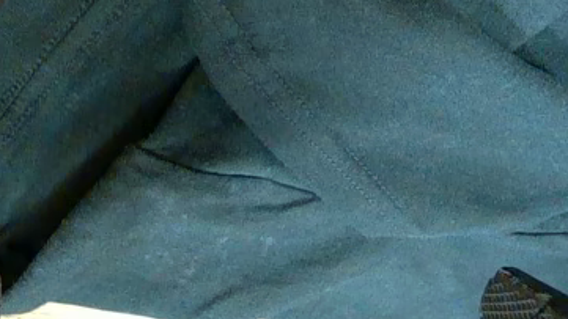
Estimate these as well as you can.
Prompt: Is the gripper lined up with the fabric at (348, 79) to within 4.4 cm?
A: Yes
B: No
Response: A

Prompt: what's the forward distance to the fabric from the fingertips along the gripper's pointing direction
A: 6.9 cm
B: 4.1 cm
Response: A

